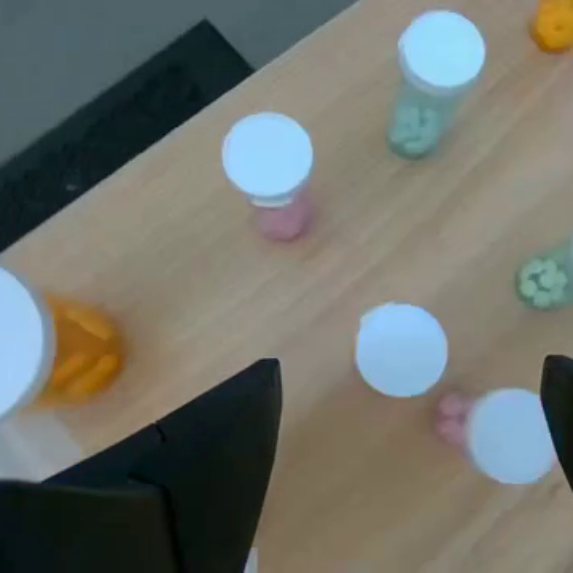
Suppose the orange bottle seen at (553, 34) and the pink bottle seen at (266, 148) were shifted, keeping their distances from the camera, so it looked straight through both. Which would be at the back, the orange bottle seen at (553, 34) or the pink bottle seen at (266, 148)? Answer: the orange bottle
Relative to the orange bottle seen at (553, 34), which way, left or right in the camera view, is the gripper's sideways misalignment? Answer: left
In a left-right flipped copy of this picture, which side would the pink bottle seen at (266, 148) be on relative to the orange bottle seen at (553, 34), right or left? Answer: right
